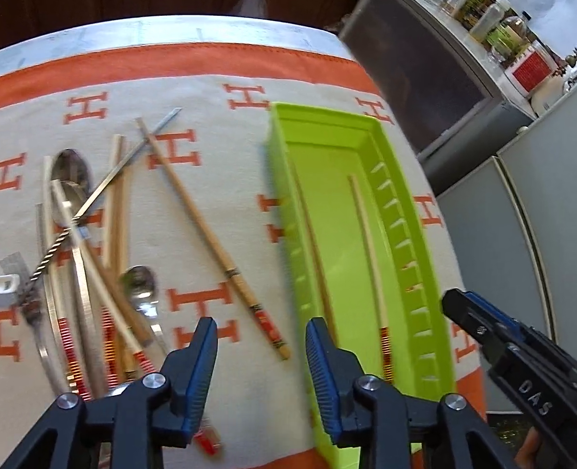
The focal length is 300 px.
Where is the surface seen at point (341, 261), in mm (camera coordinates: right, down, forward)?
(46, 23, 252)

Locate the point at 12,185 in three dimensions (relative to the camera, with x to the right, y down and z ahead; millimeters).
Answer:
(-247, -51, 177)

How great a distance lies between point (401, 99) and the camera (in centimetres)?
69.7

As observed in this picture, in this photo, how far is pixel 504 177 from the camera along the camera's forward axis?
0.48 metres

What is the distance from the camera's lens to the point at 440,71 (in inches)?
22.17

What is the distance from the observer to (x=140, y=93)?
257mm

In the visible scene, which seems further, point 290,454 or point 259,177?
point 259,177

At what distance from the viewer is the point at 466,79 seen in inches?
19.94

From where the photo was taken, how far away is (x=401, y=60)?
2.176 ft

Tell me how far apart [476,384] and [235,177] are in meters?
0.34

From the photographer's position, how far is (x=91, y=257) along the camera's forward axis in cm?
17.6

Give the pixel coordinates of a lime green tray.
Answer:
[283, 143]

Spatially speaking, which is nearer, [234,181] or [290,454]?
[290,454]

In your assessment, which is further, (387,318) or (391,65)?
(391,65)

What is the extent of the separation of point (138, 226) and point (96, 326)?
0.08 meters

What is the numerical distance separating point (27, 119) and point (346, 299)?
373 mm

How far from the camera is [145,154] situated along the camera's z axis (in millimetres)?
232

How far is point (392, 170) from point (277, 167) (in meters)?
0.11
